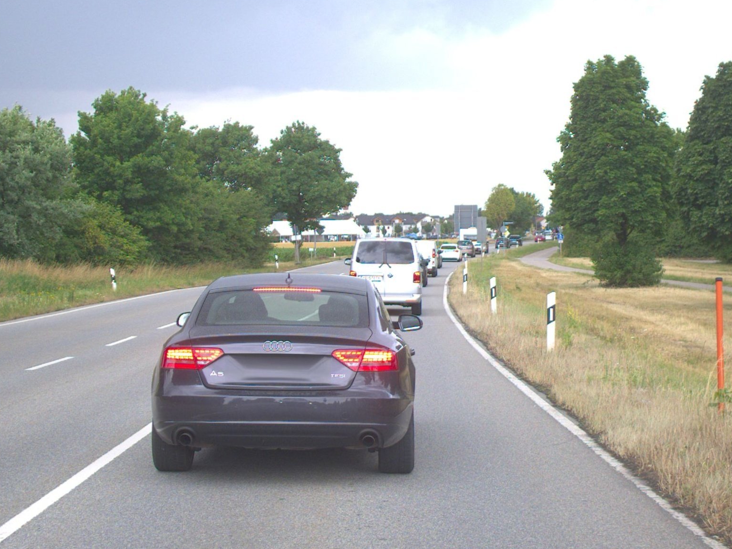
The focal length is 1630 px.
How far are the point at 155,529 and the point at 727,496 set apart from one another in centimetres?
338

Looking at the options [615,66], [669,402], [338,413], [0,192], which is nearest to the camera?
[338,413]

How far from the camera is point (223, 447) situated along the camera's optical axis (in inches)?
404

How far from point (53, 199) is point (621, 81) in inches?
1049

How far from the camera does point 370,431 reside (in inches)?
398

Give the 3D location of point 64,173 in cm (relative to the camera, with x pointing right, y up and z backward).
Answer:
(-1109, 370, -6014)

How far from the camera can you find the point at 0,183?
58.7 m

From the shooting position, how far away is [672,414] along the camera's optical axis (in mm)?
13981

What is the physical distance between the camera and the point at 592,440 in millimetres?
13849

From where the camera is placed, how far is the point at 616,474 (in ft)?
38.5

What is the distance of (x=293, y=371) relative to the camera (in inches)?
404

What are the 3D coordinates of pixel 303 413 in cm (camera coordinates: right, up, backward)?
(-39, -86, -1010)

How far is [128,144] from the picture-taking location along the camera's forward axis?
80067mm

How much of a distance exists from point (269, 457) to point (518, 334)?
64.4ft

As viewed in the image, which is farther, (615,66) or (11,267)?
(615,66)

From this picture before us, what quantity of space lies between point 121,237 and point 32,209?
1651cm

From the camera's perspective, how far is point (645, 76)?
73.5 meters

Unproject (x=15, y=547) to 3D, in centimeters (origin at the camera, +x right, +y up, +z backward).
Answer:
(-184, -143, -859)

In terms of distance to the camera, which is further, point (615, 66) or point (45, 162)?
point (615, 66)

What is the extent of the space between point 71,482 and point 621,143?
62.4 metres

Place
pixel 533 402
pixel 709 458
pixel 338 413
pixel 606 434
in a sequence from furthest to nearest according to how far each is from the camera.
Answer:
pixel 533 402, pixel 606 434, pixel 709 458, pixel 338 413

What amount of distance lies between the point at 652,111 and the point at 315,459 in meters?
63.6
